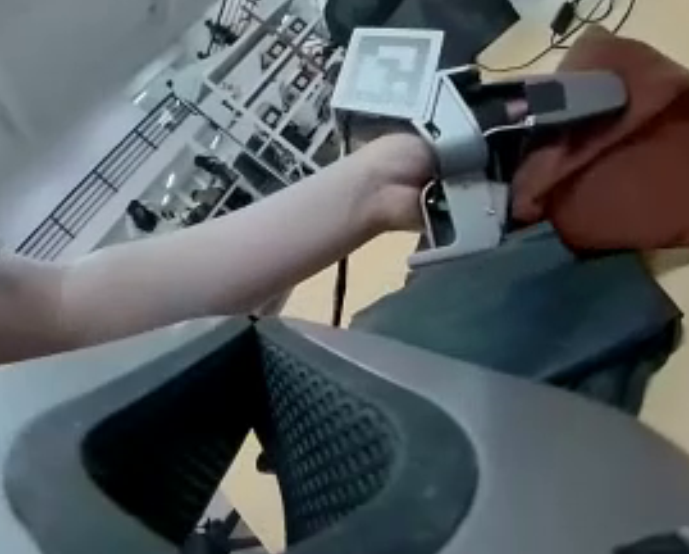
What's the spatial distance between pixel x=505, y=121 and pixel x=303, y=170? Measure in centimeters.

Approximately 342.8cm

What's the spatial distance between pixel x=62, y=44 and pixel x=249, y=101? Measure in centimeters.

Approximately 173.3cm

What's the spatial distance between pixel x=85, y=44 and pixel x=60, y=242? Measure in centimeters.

Approximately 197.8cm

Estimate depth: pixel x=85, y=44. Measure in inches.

Approximately 94.8in

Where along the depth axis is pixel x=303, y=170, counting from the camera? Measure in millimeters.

Approximately 3504mm

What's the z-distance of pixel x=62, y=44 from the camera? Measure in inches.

Approximately 84.6in

